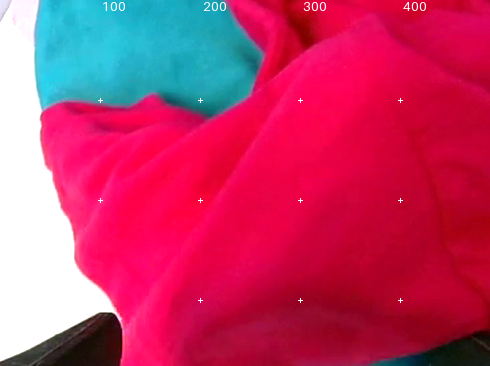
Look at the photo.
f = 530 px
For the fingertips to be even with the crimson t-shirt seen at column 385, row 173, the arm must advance 1.5 centimeters.
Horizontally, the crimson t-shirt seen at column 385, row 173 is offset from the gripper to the right.
